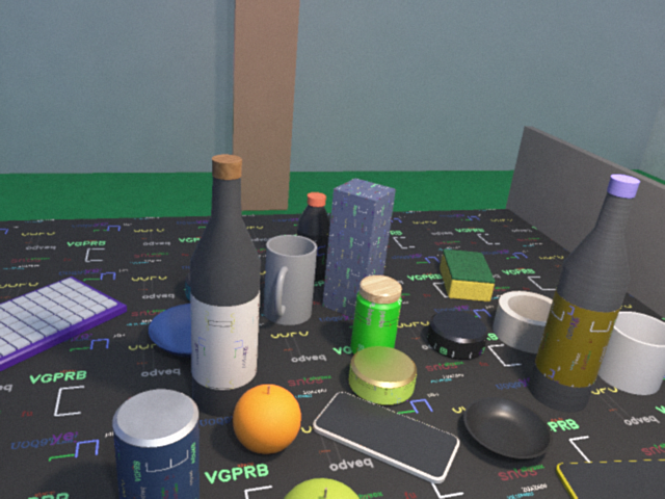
Can you estimate how far the bottle @ (224, 298) is from the surface at (319, 266), in centimetres? Roughly is fine.
39 cm
Can you estimate how far the surface at (309, 283) is from the mug @ (289, 279), in centimetres? Roughly is fine.
3 cm
Can you estimate how far the can @ (382, 375) is from the surface at (632, 307), in centimetres? Roughly is fine.
55 cm
Can you estimate how far the surface at (522, 159) is from the surface at (217, 373), in centimetres? Roughly is fine.
97 cm
Can you estimate how far the surface at (273, 150) is from the surface at (390, 319), in centimetres? Roughly is fine.
219 cm
Okay, the can @ (382, 375) versus the bottle @ (224, 298): which one's closer to the camera?
the bottle
Which one is deeper in the image, the surface at (319, 266) or the surface at (309, 283)?
the surface at (319, 266)
